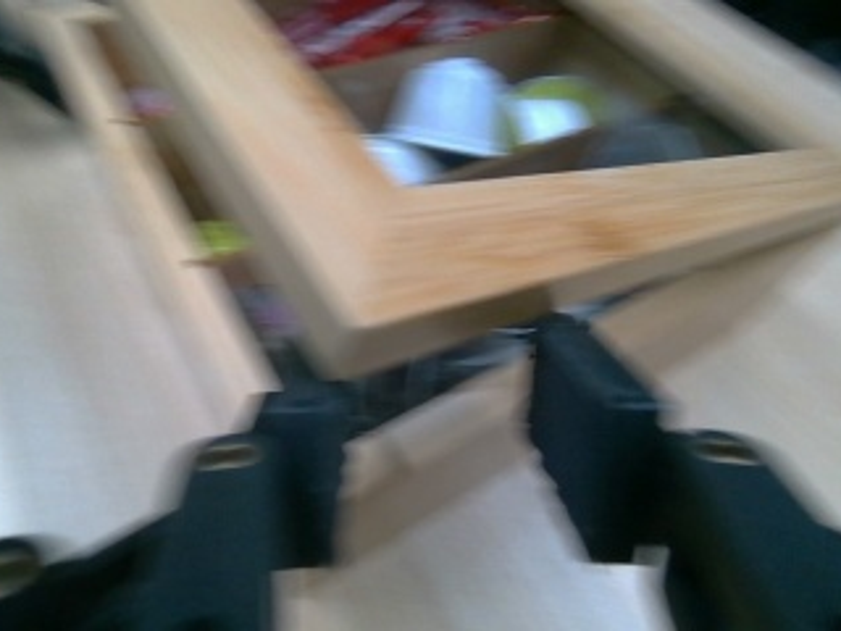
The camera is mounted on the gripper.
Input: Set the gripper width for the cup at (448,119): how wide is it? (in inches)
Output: 1.7 inches
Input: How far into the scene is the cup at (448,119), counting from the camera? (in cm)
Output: 22.0 centimetres
